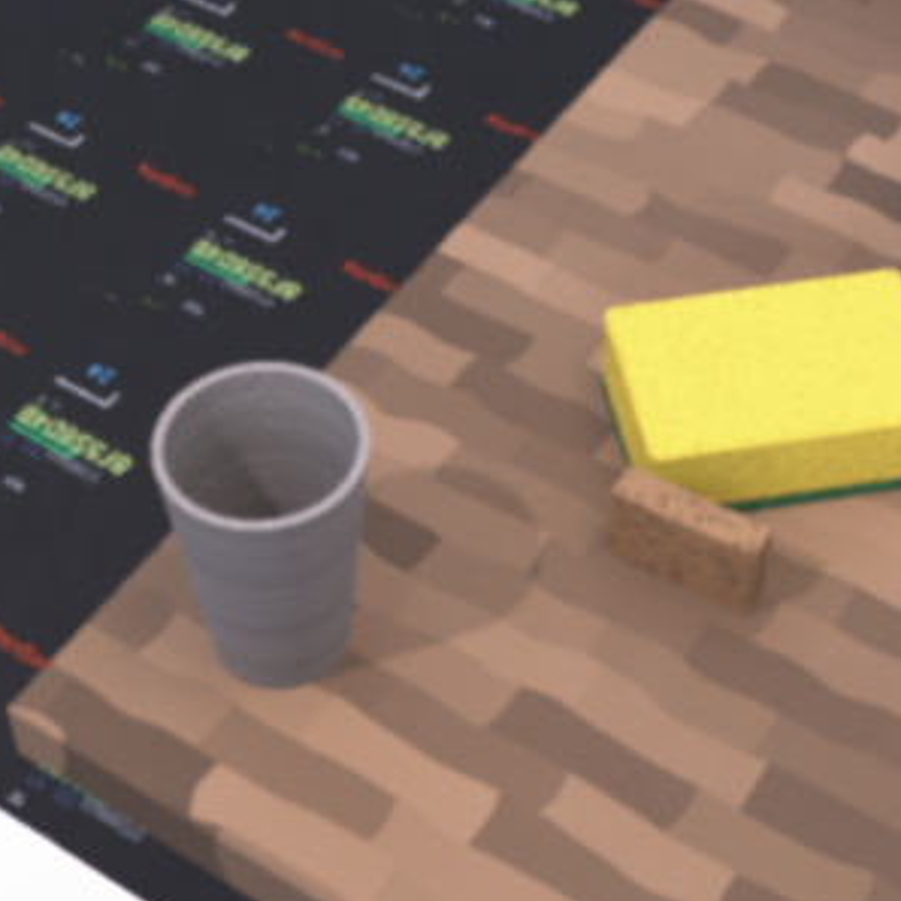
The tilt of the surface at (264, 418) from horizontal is 84 degrees.
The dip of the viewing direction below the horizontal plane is 50 degrees.
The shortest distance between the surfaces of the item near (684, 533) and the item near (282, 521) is 0.09 m.
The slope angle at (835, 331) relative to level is 0 degrees.
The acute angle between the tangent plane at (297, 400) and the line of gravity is 6 degrees.
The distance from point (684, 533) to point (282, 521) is 0.15 m.
